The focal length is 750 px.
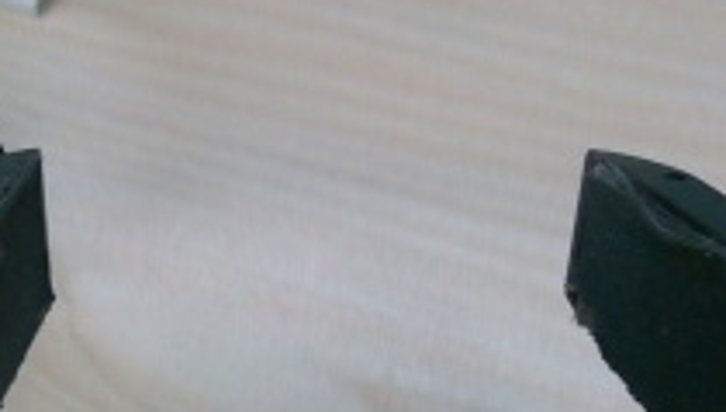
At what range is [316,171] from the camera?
0.630 ft

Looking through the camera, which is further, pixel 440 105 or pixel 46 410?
pixel 440 105

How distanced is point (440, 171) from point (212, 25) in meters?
0.084

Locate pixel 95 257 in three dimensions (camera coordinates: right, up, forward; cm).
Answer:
(-6.4, -1.3, 17.4)

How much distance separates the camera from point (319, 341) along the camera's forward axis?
0.545 ft

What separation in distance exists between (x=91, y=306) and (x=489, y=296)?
89 millimetres

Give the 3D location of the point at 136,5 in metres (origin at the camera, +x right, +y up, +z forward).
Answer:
(-0.072, 0.064, 0.226)

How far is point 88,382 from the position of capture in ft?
0.515

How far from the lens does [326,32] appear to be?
0.728ft

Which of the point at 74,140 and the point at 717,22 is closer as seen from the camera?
the point at 74,140

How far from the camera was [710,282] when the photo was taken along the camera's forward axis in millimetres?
78

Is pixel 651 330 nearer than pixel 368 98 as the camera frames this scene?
Yes

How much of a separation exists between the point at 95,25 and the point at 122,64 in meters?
0.020

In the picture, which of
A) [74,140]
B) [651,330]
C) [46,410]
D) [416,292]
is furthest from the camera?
[74,140]

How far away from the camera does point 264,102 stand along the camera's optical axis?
20.5 cm

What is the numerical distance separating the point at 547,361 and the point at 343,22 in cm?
11.3

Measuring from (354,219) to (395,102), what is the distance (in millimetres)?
40

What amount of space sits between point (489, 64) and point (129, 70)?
4.04 inches

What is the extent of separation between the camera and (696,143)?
0.202m

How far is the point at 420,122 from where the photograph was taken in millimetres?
203

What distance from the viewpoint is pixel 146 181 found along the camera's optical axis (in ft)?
0.616

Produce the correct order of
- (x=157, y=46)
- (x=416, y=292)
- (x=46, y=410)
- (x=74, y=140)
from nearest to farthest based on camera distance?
(x=46, y=410), (x=416, y=292), (x=74, y=140), (x=157, y=46)

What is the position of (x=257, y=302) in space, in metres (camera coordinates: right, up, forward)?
(-0.024, -0.022, 0.170)
